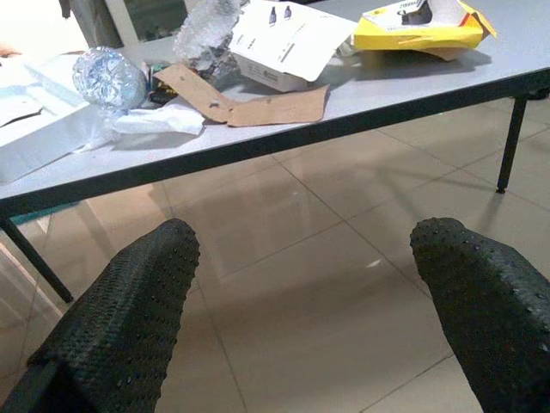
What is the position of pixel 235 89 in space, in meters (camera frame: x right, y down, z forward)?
(-0.046, -0.127, 0.386)

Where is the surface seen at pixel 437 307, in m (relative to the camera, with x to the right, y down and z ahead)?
(0.041, 0.026, 0.089)

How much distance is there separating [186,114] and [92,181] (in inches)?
3.73

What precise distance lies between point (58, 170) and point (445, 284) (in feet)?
1.04

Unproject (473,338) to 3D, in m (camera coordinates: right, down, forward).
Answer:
(0.041, 0.028, 0.073)

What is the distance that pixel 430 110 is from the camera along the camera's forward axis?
0.30 meters

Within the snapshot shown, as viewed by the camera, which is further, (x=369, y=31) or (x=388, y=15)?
(x=388, y=15)

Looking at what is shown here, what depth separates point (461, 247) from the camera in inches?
3.11

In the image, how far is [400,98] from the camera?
0.30 metres

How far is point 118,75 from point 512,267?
0.36m

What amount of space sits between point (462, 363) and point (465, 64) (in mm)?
335

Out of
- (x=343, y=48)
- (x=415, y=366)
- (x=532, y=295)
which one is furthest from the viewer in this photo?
(x=415, y=366)

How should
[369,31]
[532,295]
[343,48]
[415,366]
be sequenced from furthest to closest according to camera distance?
[415,366]
[343,48]
[369,31]
[532,295]

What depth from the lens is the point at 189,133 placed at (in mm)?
311

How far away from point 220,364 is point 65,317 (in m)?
0.90

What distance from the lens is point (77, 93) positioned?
328 mm

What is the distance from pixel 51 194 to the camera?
0.28 metres

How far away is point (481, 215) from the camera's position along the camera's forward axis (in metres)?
1.12

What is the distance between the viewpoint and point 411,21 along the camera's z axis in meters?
0.39

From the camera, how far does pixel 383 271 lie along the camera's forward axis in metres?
1.01

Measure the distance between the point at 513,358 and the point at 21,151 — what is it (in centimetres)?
35.7

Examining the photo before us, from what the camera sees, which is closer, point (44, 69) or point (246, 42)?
point (246, 42)
